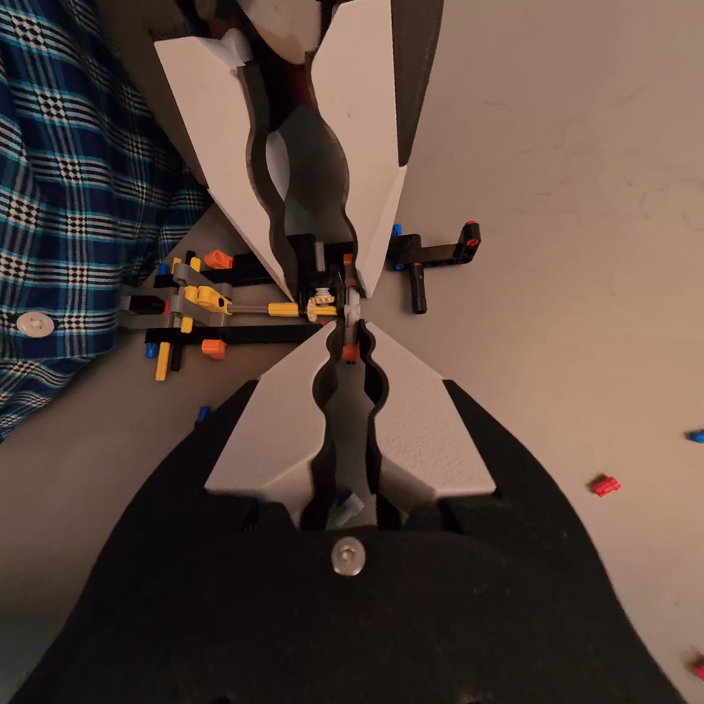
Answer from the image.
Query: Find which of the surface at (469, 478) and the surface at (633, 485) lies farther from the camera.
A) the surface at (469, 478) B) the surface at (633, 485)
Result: B
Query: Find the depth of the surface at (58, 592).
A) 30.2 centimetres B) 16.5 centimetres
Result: B
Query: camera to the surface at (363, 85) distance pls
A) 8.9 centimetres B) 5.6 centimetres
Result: A
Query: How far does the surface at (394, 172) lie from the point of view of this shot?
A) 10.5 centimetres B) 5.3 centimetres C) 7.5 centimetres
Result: A
